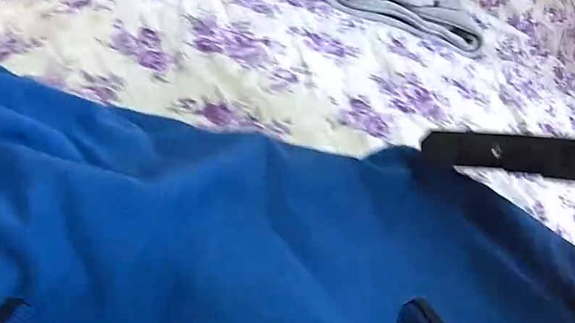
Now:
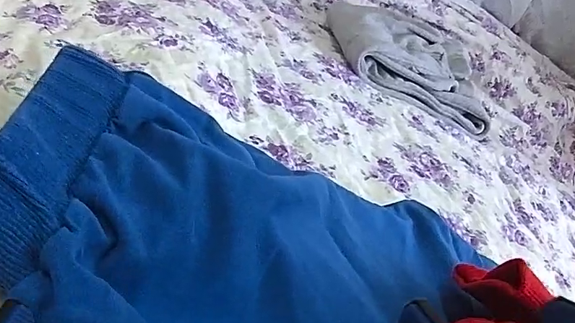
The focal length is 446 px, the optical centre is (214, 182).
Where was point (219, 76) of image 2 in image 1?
[142, 32]
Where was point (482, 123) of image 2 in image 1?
[475, 38]
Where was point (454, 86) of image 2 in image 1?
[437, 0]
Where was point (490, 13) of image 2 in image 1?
out of view
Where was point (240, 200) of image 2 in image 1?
[108, 224]
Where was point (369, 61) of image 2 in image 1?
out of view
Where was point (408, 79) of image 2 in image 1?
out of view
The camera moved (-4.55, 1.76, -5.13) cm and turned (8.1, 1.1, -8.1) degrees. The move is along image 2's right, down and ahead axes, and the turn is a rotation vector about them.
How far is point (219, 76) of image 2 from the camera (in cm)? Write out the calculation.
Same point in image 1: (142, 32)
Lens distortion: too large to triangulate
Depth ≈ 34.6 cm
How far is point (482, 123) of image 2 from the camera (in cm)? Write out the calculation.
Same point in image 1: (475, 38)
Lens distortion: too large to triangulate
Depth ≈ 54.6 cm
